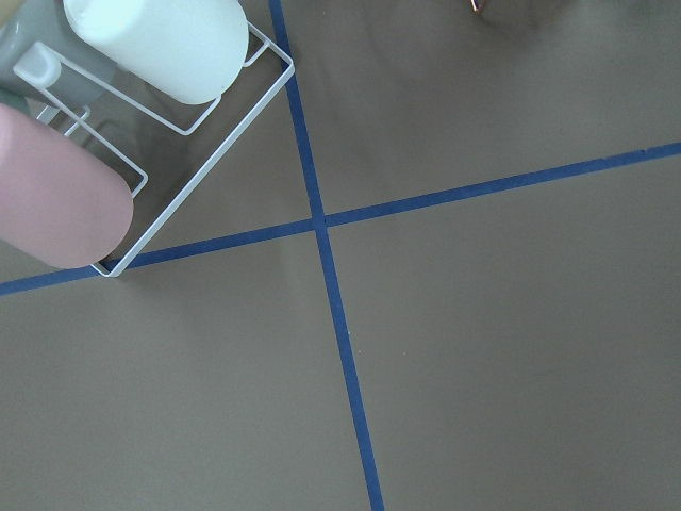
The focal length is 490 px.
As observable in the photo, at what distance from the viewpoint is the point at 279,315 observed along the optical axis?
395 millimetres

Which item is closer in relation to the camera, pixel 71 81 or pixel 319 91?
pixel 71 81

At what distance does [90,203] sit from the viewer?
30.2cm

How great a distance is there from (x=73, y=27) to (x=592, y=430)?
439mm

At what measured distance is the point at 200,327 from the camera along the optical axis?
0.396m

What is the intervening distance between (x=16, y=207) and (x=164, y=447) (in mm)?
222

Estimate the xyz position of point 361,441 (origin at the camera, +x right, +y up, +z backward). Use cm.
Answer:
(1.6, -14.4, -38.9)

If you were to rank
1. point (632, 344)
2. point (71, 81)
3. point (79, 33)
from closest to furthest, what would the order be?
point (79, 33) → point (71, 81) → point (632, 344)

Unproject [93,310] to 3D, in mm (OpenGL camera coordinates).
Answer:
(-200, -42, -399)

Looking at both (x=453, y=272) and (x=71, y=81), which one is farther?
(x=453, y=272)

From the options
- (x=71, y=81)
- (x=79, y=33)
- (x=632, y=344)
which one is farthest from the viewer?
(x=632, y=344)

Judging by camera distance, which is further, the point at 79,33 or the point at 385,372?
the point at 385,372

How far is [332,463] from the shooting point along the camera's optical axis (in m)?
0.388

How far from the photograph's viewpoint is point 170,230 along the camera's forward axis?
401 mm

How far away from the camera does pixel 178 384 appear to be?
0.394 metres

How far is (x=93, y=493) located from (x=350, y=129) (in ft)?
1.168

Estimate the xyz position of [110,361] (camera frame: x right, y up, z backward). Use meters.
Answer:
(-0.185, -0.082, -0.396)

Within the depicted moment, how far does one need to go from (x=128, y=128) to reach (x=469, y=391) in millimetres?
347

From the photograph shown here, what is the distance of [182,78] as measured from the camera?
0.294 m

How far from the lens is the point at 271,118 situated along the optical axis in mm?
403

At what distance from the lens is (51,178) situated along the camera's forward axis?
271mm

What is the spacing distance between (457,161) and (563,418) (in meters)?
0.219

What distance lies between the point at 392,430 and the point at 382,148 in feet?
0.736
